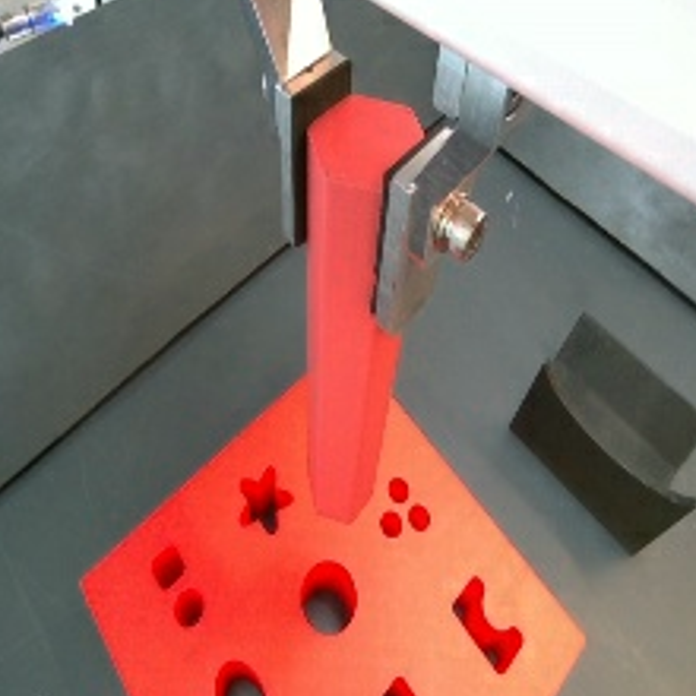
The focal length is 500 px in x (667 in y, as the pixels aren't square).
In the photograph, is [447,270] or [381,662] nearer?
[381,662]

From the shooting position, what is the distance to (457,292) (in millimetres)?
505

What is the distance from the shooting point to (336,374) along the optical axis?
0.171m

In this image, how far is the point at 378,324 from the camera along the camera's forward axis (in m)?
0.139

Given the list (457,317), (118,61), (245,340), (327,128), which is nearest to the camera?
(327,128)

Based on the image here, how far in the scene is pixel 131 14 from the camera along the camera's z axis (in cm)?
39.6

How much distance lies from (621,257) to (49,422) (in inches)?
22.53

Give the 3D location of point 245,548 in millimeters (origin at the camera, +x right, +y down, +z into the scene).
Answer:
(-68, 100, 323)

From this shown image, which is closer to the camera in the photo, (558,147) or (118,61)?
(118,61)

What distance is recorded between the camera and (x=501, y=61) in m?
0.077

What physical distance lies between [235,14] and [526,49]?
440mm

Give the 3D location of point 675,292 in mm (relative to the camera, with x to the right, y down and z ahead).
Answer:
(343, -43, 533)

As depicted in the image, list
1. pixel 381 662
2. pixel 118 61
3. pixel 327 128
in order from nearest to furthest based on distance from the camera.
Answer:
pixel 327 128, pixel 381 662, pixel 118 61

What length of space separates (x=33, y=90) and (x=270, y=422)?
0.256 meters

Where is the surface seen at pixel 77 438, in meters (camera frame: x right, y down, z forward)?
(-0.225, 0.056, 0.399)

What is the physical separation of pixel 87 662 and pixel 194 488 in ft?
0.378

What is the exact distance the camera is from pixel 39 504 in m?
0.371

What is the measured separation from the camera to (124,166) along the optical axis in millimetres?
400

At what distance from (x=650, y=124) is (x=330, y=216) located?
77mm

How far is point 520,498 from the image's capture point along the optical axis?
1.352 feet

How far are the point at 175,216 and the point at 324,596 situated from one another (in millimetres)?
270

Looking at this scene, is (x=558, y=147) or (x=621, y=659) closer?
(x=621, y=659)

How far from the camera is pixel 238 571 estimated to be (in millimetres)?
316
